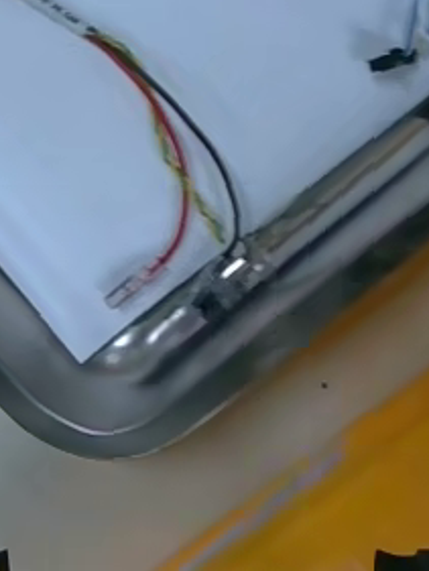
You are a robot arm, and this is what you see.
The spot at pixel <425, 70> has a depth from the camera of 21.8 cm.
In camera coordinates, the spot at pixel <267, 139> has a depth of 23.2 cm.
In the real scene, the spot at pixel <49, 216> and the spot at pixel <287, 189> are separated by 7.6 cm, point to point.
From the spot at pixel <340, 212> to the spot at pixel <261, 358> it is 4.8 cm.
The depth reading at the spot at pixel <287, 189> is 23.7 cm.
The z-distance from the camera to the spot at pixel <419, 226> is 20.7 cm.
